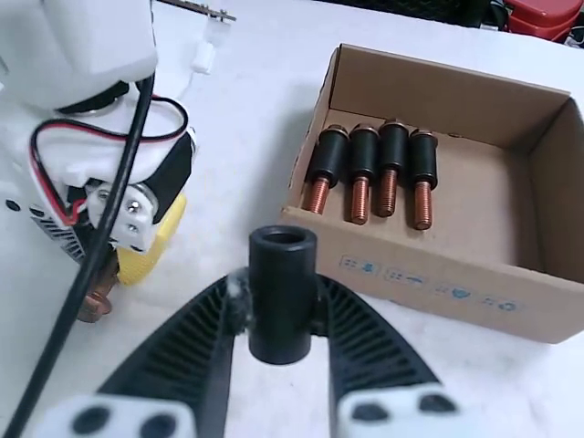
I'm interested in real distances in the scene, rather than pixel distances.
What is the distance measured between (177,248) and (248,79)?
147mm

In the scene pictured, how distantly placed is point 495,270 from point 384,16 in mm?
277

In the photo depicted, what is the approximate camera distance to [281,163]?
0.257 m

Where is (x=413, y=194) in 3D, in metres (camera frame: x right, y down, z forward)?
(0.066, -0.014, 0.242)

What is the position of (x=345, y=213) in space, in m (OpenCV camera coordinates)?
(0.025, -0.004, 0.234)

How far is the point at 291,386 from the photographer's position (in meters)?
0.184

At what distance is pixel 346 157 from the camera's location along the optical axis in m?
0.246

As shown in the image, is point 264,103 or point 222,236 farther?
point 264,103

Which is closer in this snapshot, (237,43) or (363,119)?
(363,119)

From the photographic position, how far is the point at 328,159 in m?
0.237

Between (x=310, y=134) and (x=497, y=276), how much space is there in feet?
0.374

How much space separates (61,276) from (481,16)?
0.578 meters

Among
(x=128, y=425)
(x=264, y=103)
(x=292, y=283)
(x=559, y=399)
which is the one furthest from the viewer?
(x=264, y=103)

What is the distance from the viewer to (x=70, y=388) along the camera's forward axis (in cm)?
17.7

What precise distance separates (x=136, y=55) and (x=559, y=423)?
21.9 cm

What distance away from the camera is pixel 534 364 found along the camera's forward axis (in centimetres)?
19.3

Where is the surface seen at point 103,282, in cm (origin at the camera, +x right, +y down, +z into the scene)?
(-9.1, 2.9, 19.1)

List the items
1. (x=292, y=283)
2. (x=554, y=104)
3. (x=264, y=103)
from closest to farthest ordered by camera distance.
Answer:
(x=292, y=283) → (x=554, y=104) → (x=264, y=103)

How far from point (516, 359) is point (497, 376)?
14mm

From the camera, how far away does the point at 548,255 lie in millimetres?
219

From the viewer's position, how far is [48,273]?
0.684ft

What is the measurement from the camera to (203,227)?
0.748 feet

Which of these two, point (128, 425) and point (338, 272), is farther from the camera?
point (338, 272)
